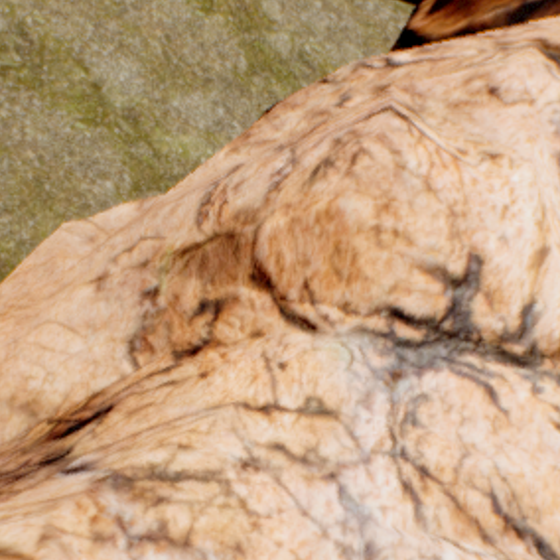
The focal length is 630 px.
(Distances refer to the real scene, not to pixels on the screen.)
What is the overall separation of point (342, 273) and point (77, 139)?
5.12 meters

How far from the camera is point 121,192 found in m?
9.00

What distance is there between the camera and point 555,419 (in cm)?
571

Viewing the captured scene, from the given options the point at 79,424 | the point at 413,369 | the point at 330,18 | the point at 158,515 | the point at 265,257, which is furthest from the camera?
the point at 330,18

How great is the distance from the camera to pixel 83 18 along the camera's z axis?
10.2 m

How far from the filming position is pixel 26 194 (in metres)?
8.63

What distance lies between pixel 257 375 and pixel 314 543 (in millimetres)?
1807

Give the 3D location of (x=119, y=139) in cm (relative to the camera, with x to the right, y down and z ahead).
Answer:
(-239, -201, 938)

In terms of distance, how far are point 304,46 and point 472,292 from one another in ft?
21.9

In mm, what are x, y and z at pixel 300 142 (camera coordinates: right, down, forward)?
(190, -1457, 7204)

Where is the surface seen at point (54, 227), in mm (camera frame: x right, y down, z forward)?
(-3111, -679, 8520)

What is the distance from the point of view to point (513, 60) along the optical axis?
25.2 ft

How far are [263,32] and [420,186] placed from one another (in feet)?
20.1

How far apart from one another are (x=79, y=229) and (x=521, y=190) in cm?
542

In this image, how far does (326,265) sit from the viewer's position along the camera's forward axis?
6073mm

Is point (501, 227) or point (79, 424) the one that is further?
point (501, 227)

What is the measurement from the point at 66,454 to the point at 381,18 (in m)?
9.89

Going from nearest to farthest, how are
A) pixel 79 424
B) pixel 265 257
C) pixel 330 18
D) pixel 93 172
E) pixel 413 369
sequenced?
pixel 79 424 → pixel 413 369 → pixel 265 257 → pixel 93 172 → pixel 330 18

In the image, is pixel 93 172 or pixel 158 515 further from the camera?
pixel 93 172

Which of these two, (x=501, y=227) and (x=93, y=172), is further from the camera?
(x=93, y=172)

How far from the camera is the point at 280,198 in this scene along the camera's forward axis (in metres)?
6.47

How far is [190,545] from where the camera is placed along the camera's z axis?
3690mm

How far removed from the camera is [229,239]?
21.1 ft
